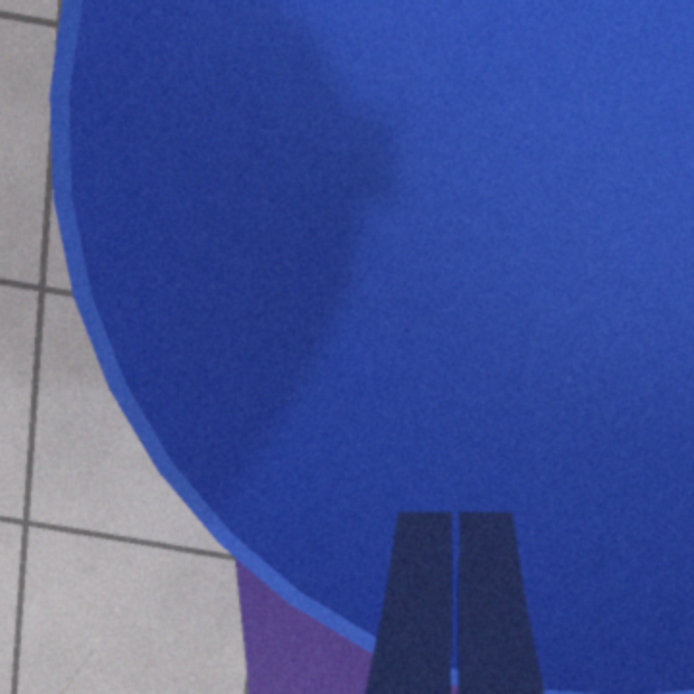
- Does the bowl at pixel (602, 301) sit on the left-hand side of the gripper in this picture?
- no
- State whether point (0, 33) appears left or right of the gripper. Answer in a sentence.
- The side of the gripper that point (0, 33) is on is the left.
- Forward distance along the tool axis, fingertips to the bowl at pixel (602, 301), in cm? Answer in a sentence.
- Depth-wise, along the approach, the bowl at pixel (602, 301) lies in front of the fingers by 10.1 cm.
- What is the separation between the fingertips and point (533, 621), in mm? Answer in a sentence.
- Point (533, 621) sits 95 mm from the gripper's fingertips.
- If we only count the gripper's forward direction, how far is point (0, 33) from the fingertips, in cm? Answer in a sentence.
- Along the tool axis, point (0, 33) sits beyond the tool tip by 12.9 cm.
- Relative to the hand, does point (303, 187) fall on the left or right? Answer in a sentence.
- Relative to my fingers, point (303, 187) is on my left.
